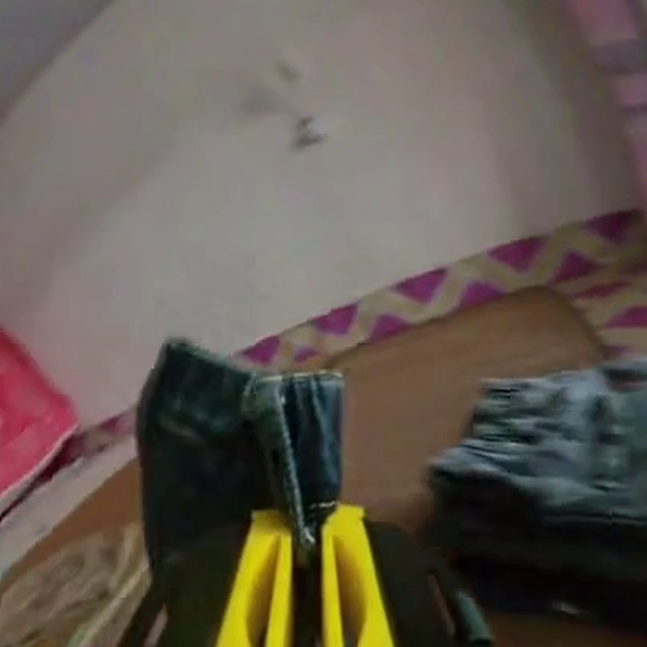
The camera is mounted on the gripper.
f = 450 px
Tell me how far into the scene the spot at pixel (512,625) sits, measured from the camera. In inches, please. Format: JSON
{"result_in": 14.5}

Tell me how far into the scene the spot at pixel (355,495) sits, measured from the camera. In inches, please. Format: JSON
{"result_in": 33.2}

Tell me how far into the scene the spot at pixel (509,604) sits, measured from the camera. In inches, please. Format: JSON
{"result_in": 15.5}

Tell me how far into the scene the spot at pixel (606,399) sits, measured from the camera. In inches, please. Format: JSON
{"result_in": 20.3}

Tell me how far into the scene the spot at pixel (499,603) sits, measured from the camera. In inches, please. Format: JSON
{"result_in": 15.8}

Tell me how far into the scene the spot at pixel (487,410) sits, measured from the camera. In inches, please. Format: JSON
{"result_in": 23.0}

